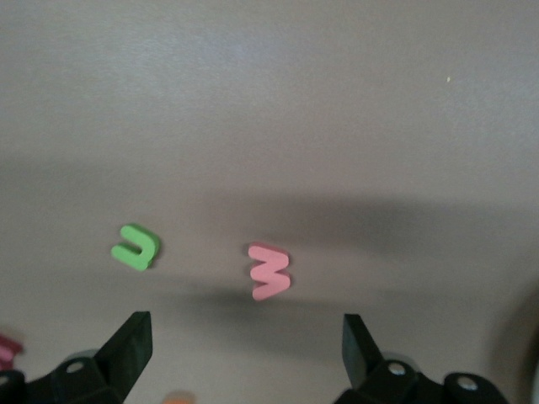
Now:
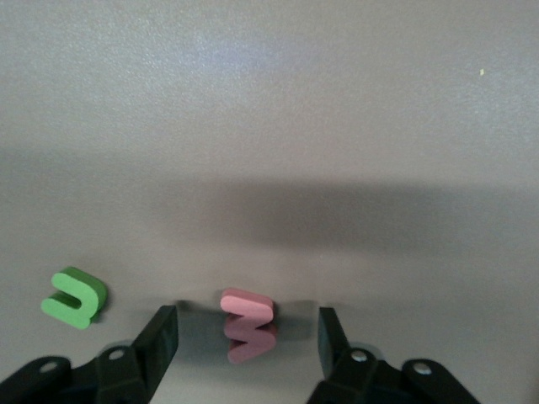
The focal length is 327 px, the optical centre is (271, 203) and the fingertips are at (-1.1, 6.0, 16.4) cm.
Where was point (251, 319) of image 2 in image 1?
[271, 265]
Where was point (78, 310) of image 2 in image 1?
[139, 255]
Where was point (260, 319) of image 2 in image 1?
[278, 265]
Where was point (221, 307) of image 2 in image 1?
[248, 255]
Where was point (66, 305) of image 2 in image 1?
[130, 252]
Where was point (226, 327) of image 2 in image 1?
[252, 271]
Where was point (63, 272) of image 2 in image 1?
[129, 225]
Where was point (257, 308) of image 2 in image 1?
[276, 257]
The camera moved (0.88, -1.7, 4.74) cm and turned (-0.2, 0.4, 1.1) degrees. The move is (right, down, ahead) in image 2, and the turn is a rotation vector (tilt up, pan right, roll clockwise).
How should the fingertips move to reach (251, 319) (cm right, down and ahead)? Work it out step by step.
Same point in image 1: (271, 265)
Lens distortion: small
Without the rotation = (271, 265) rotated by (0.2, -0.4, -1.1) degrees = (270, 264)
Shift in y = 264 − 319 = -55 px
Pixels from centre = 264 − 203 = 61 px
Depth = (focal length × move down − pixels from centre × move ahead) / shift = (327 × (-1.7) − 61 × 4.74) / (-55) = (-555.9 − 289.14) / (-55) = -845.04 / (-55) = 15.4 cm
Right of the camera = (x − centre x) × depth / focal length = (251 − 271) × 15.4 / 327 = -0.9 cm
Down from the camera = (y − centre y) × depth / focal length = (319 − 203) × 15.4 / 327 = 5.5 cm
From the fingertips = (right, down, depth) − fingertips = (-0.9, 5.5, 15.4) − (-1.1, 6.0, 16.4) = (0.2, -0.5, -1.0) cm
Between the fingers? yes
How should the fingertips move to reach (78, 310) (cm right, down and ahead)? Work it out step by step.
Same point in image 1: (139, 255)
Lens distortion: small
Without the rotation = (139, 255) rotated by (0.2, -0.4, -1.1) degrees = (137, 257)
Shift in x = 137 − 78 = 59 px
Pixels from centre = 137 − 271 = -134 px
Depth = (focal length × move right − pixels from centre × move ahead) / shift = (327 × 0.88 − (-134) × 4.74) / 59 = (287.76 − (-635.16)) / 59 = 922.92 / 59 = 15.6 cm
Right of the camera = (x − centre x) × depth / focal length = (78 − 271) × 15.6 / 327 = -9.2 cm
Down from the camera = (y − centre y) × depth / focal length = (310 − 203) × 15.6 / 327 = 5.1 cm
From the fingertips = (right, down, depth) − fingertips = (-9.2, 5.1, 15.6) − (-1.1, 6.0, 16.4) = (-8.1, -0.9, -0.8) cm
Between the fingers? no
